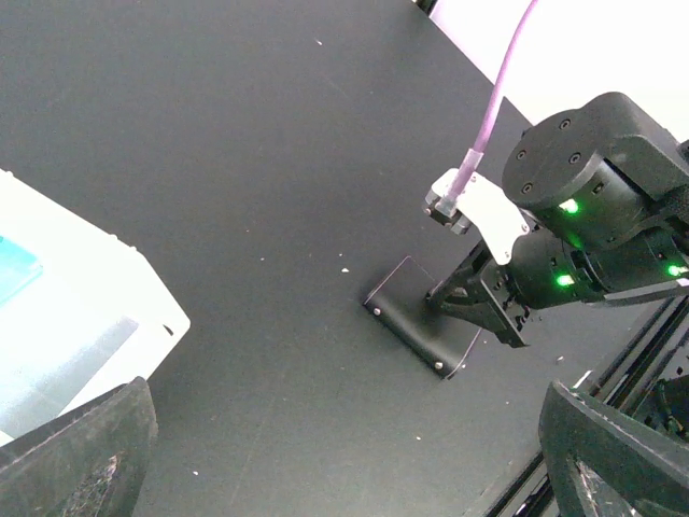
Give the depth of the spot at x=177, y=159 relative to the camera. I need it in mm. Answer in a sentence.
I'd say 401 mm.

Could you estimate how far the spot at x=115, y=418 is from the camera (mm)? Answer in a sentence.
I'd say 80 mm.

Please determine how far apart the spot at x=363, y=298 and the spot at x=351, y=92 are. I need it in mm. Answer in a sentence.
I'd say 314 mm.

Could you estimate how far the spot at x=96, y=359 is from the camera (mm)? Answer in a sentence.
It's about 286 mm away.

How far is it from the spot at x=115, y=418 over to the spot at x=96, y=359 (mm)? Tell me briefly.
Looks like 244 mm.

